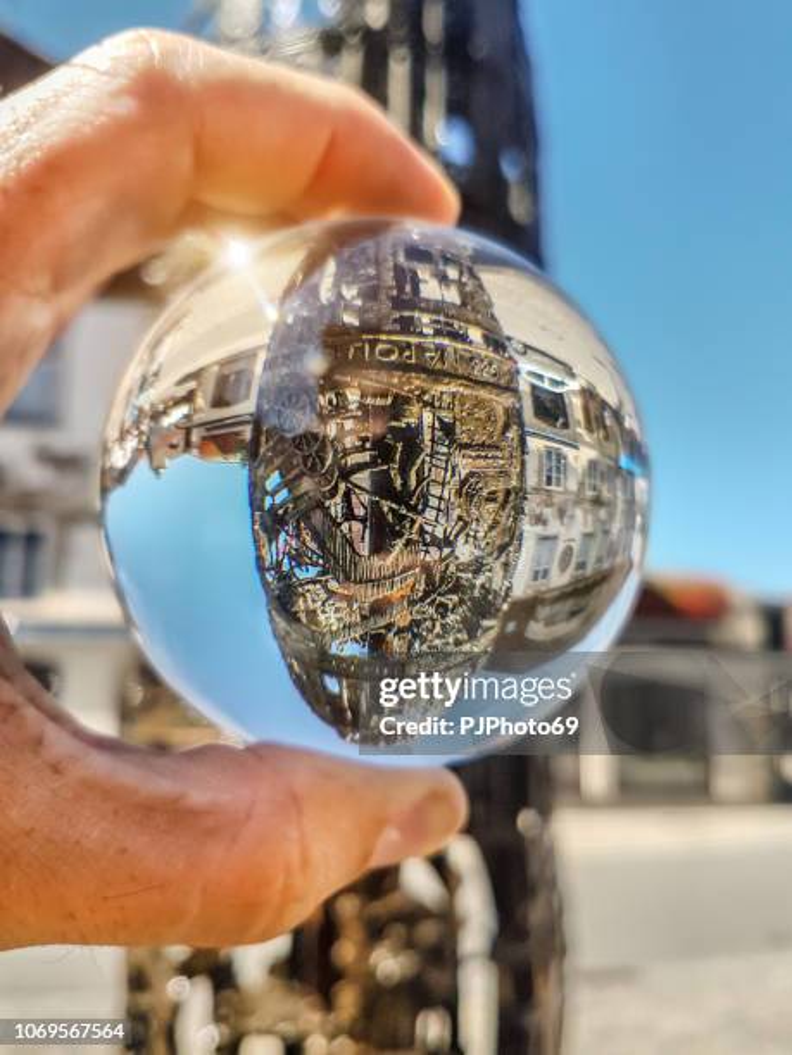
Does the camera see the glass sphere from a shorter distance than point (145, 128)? Yes.
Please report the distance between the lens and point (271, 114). 22.4 cm.
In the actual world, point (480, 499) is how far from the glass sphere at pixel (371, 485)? 1.2 cm.
